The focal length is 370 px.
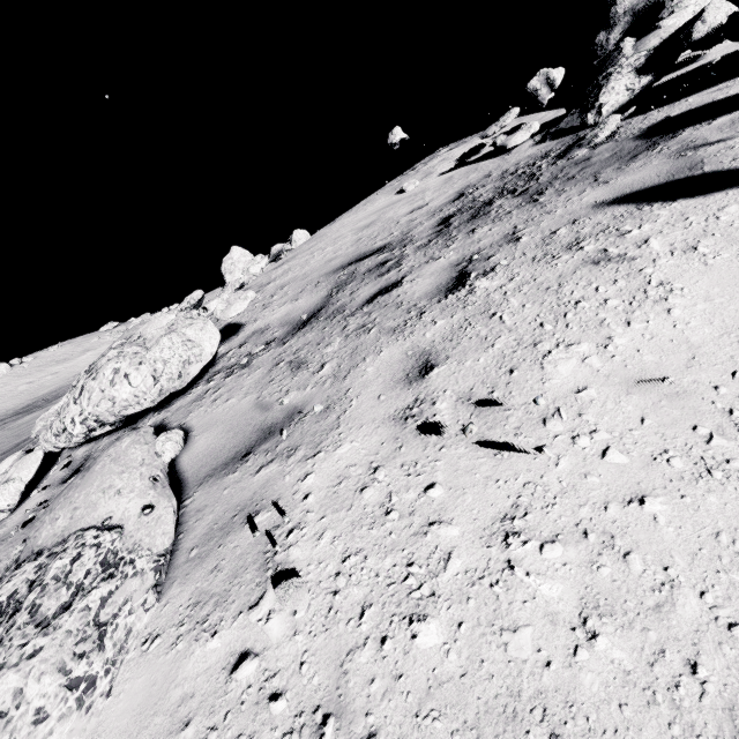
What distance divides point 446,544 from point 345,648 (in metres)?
0.49

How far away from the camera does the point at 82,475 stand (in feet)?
8.11

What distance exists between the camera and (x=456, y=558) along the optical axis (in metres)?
1.37

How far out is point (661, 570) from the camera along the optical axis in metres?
1.14

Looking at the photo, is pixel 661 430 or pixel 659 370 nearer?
pixel 661 430

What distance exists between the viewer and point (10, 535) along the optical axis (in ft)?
11.4

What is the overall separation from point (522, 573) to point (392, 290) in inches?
131

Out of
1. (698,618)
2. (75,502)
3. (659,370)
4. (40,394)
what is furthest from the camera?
(40,394)

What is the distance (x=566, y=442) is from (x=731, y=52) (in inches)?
362

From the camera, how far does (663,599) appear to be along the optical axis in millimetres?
1077

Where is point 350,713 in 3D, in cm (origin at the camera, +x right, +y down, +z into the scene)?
(-6, 101, 109)

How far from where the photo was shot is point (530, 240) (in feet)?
11.7

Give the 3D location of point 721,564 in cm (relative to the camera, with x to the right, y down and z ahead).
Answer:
(105, 58, 110)

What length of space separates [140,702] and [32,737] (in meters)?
0.33

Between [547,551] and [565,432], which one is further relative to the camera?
[565,432]

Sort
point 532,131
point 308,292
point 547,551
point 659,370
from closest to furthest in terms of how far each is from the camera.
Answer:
point 547,551 < point 659,370 < point 308,292 < point 532,131

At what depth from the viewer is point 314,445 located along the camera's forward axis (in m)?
2.28

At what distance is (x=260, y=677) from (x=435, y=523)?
0.81 m

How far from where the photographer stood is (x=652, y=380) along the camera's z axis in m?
1.74

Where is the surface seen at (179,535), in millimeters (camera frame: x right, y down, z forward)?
(-1093, 954, 2127)

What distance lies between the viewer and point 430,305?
3.30 metres

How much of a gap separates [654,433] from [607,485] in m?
0.35

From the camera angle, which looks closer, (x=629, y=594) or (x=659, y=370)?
(x=629, y=594)
